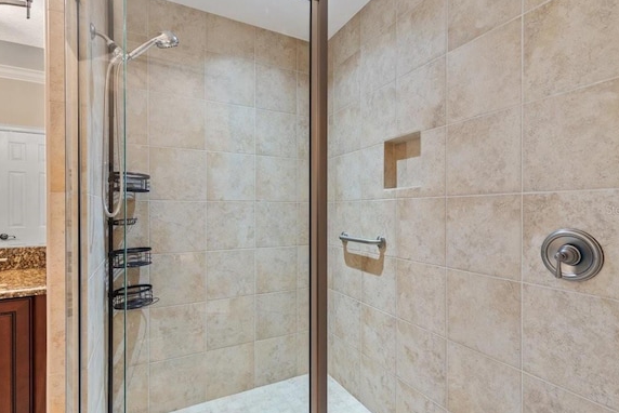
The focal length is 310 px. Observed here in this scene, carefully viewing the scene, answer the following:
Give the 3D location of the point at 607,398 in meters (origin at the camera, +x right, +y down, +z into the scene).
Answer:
(0.77, 0.49, 0.79)

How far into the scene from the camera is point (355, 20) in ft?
6.08

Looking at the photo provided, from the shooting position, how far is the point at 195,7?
1.35 m

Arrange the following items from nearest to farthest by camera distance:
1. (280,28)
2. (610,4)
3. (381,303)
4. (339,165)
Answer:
(610,4)
(280,28)
(381,303)
(339,165)

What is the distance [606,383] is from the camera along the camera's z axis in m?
0.79

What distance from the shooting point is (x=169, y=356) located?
4.63ft

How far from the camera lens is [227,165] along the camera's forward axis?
55.4 inches

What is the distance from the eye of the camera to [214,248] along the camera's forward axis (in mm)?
1409

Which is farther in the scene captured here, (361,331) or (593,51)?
(361,331)

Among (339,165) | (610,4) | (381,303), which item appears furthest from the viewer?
(339,165)

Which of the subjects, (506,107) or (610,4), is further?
(506,107)

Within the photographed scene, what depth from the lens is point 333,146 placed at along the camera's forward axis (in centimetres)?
205

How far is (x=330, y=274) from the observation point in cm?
205

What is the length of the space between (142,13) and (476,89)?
134cm

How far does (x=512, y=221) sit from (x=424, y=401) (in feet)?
2.87

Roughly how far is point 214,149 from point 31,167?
2.04 ft

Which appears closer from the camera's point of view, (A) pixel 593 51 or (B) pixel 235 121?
(A) pixel 593 51

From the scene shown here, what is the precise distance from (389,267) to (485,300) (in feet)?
1.72

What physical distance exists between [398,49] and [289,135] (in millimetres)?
721

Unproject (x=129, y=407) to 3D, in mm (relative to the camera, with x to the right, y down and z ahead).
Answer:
(-787, 879, 1372)

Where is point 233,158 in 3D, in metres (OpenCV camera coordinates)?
(-0.34, -0.22, 1.41)

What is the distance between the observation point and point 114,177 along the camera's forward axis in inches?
49.6

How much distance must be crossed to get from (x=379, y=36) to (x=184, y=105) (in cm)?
106
